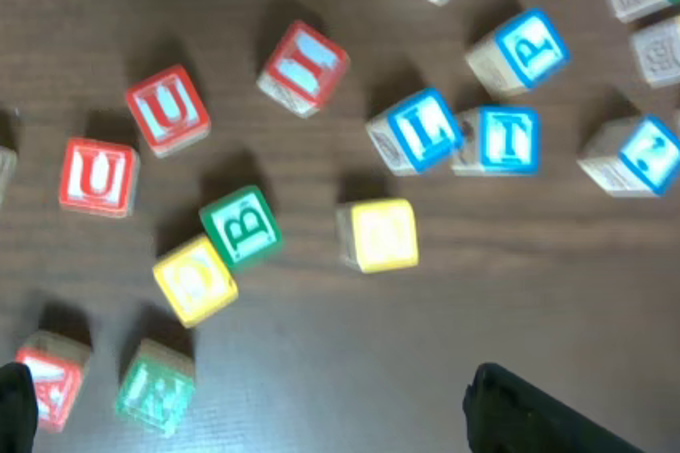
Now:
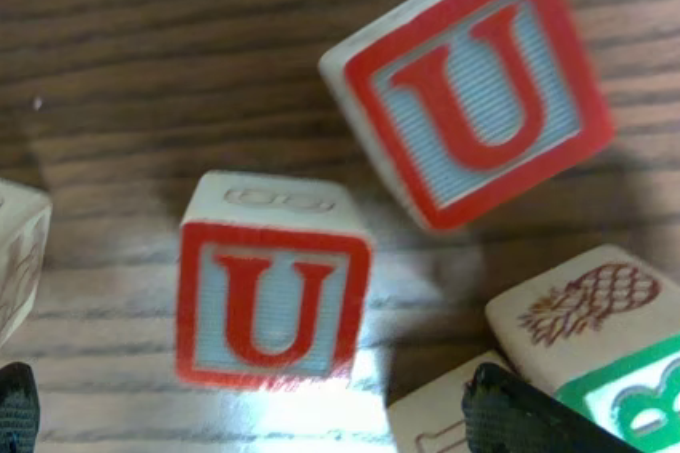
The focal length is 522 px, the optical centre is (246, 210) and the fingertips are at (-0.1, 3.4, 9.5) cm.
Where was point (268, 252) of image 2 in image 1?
[97, 150]
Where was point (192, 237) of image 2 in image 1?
[72, 144]
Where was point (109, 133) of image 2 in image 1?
[45, 125]
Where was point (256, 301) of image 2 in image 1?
[92, 170]
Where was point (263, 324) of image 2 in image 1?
[94, 179]
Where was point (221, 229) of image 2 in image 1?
[82, 140]
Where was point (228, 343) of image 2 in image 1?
[80, 187]
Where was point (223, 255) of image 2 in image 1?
[81, 150]
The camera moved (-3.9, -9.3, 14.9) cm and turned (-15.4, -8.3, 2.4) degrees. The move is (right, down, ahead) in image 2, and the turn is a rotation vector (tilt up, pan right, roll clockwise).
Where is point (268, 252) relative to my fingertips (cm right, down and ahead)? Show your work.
In image 1: (97, 150)
Lens distortion: small
Without the rotation = (97, 150) rotated by (15.4, 8.3, -2.4) degrees = (164, 9)
Disparity in y = 9 − 252 = -243 px
Pixels from centre = 9 − 210 = -201 px
Depth = (focal length × move down − pixels from centre × move ahead) ÷ disparity = (522 × (-9.3) − (-201) × 14.9) ÷ (-243) = (-4854.6 − (-2994.9)) ÷ (-243) = -1859.7 ÷ (-243) = 7.7 cm
Right of the camera = (x − centre x) × depth ÷ focal length = (268 − 246) × 7.7 ÷ 522 = 0.3 cm
Down from the camera = (y − centre y) × depth ÷ focal length = (252 − 210) × 7.7 ÷ 522 = 0.6 cm
From the fingertips = (right, down, depth) − fingertips = (0.3, 0.6, 7.7) − (-0.1, 3.4, 9.5) = (0.4, -2.8, -1.8) cm
Is that point where the fingertips would close? no
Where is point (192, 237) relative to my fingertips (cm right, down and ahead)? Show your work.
In image 1: (72, 144)
Lens distortion: small
Without the rotation = (72, 144) rotated by (15.4, 8.3, -2.4) degrees = (138, 4)
Disparity in y = 4 − 237 = -233 px
Pixels from centre = 4 − 210 = -206 px
Depth = (focal length × move down − pixels from centre × move ahead) ÷ disparity = (522 × (-9.3) − (-206) × 14.9) ÷ (-233) = (-4854.6 − (-3069.4)) ÷ (-233) = -1785.2 ÷ (-233) = 7.7 cm
Right of the camera = (x − centre x) × depth ÷ focal length = (192 − 246) × 7.7 ÷ 522 = -0.8 cm
Down from the camera = (y − centre y) × depth ÷ focal length = (237 − 210) × 7.7 ÷ 522 = 0.4 cm
From the fingertips = (right, down, depth) − fingertips = (-0.8, 0.4, 7.7) − (-0.1, 3.4, 9.5) = (-0.7, -3.0, -1.8) cm
Is that point where the fingertips would close? no
